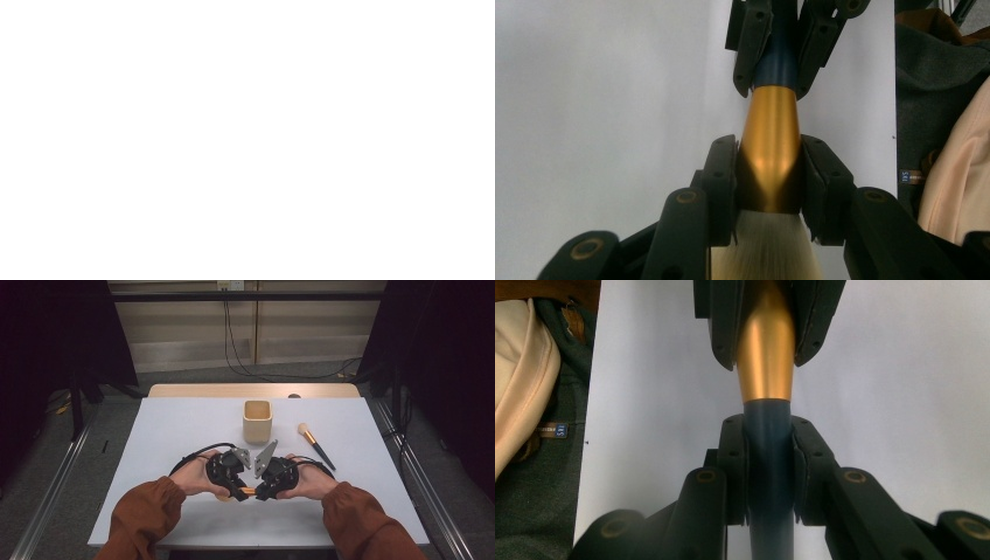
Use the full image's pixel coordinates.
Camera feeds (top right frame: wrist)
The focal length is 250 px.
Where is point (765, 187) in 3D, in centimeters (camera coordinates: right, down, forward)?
(0.7, 1.4, 7.5)

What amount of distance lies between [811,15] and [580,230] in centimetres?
14.7

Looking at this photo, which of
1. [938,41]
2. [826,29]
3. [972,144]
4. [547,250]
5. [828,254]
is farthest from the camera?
[938,41]

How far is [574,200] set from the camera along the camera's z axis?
13.4 cm

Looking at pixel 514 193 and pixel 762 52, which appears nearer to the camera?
pixel 762 52

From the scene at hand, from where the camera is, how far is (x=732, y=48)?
0.11 metres

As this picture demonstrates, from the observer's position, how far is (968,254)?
5.6 centimetres

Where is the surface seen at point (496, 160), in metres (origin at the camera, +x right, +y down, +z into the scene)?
(-0.127, 0.010, 0.130)

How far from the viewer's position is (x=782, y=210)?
76 millimetres

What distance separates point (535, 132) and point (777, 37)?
13.7cm

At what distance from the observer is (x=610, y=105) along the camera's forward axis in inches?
5.74

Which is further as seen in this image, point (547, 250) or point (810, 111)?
point (810, 111)

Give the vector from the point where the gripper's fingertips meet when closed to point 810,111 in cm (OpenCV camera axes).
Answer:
(3.5, -2.7, 5.5)

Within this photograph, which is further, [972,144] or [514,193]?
[972,144]

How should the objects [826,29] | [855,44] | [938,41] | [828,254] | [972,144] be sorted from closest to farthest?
1. [826,29]
2. [828,254]
3. [855,44]
4. [972,144]
5. [938,41]

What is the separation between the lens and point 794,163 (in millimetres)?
78

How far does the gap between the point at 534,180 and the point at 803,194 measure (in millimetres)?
139

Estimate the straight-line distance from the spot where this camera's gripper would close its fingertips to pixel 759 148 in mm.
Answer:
37

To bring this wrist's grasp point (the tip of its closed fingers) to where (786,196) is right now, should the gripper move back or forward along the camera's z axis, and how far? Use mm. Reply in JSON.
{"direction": "back", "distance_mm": 38}

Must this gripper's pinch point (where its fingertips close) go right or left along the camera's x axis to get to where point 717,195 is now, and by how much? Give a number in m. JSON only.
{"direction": "left", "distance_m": 0.016}

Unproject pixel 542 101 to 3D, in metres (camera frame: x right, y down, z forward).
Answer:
(-0.111, -0.021, 0.139)

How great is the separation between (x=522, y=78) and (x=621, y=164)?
2.83 inches

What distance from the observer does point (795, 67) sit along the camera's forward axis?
8.7 cm

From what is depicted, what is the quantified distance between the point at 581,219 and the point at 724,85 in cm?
10.9

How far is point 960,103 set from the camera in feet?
0.79

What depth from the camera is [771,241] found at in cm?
7.1
